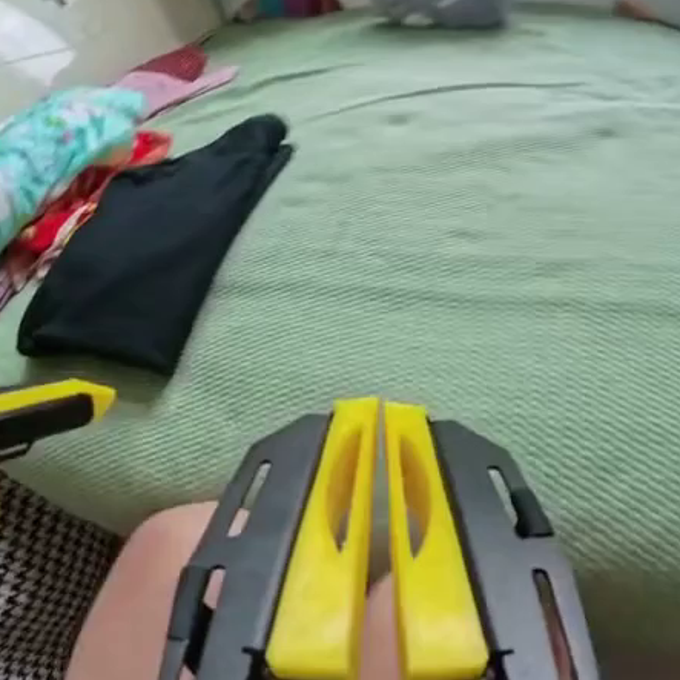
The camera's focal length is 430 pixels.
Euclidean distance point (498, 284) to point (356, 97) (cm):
49.0
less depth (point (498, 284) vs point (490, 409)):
point (490, 409)
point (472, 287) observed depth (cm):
35.0
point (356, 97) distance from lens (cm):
66.5
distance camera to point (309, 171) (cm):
52.5
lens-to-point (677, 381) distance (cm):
24.4
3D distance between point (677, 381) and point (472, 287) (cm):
18.0
